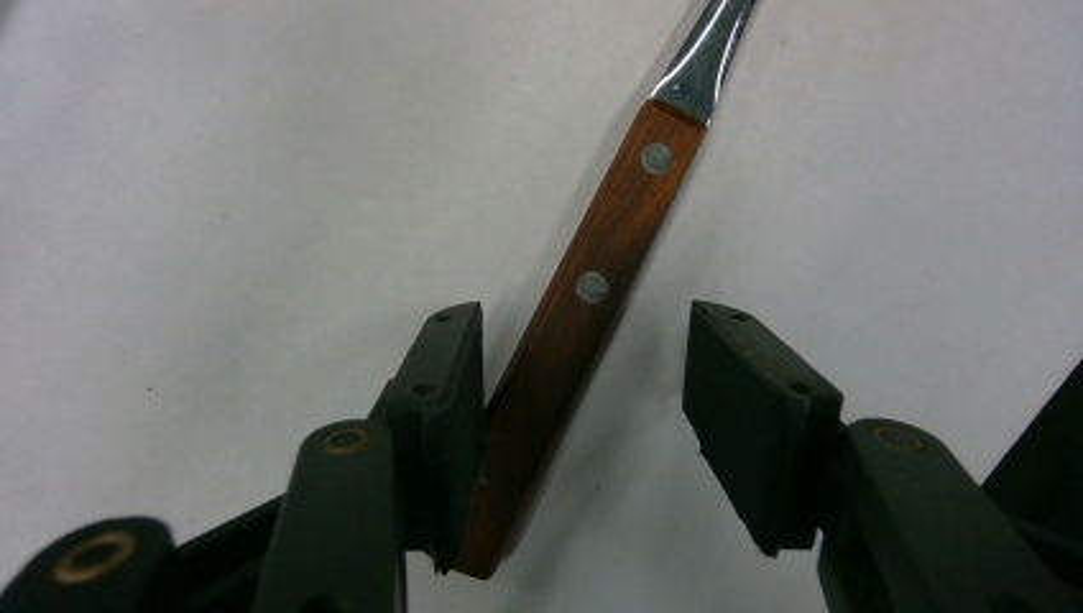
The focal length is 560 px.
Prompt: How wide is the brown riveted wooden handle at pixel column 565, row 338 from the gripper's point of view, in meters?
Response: Looks like 0.015 m.

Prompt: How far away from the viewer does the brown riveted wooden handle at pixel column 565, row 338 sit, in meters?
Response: About 0.108 m from the camera.

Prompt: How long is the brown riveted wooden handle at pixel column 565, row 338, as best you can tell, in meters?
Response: Probably 0.096 m.

